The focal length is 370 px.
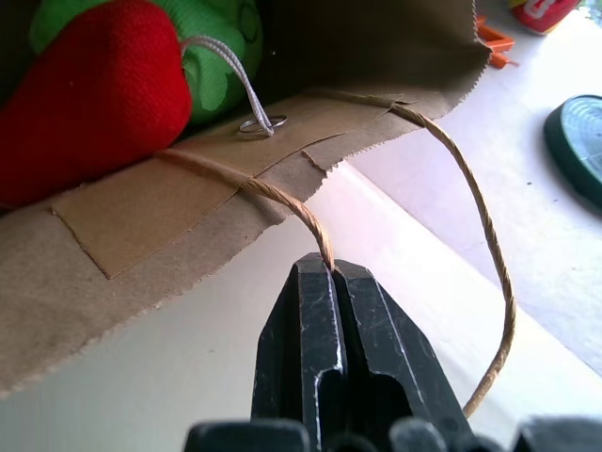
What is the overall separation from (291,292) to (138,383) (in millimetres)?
109

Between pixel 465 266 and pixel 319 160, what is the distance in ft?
0.461

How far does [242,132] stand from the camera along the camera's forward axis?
0.136 m

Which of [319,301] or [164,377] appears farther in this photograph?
[164,377]

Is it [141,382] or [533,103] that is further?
[533,103]

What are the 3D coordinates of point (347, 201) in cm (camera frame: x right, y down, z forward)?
(2.8, -1.4, 20.4)

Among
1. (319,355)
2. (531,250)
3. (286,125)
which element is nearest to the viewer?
(319,355)

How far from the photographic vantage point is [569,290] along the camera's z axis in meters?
0.215

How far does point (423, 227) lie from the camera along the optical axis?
0.693ft

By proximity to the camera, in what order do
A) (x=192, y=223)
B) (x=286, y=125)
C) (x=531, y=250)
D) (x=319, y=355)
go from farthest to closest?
(x=531, y=250), (x=286, y=125), (x=192, y=223), (x=319, y=355)

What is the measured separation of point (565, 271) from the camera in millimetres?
221

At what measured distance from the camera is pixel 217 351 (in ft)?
0.524

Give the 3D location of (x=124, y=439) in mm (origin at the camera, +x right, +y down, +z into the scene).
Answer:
(-65, 81, 139)

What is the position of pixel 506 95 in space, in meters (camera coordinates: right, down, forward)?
(0.168, -0.105, 0.292)

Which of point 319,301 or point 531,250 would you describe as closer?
point 319,301

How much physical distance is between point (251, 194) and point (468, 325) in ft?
0.485

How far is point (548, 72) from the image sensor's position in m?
0.324

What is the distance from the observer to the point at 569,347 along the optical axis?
197mm

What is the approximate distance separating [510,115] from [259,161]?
0.834 ft

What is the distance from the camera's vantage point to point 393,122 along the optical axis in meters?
0.116

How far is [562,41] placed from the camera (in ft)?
1.172

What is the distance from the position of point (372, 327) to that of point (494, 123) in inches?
10.28

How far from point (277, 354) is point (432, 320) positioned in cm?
14.2
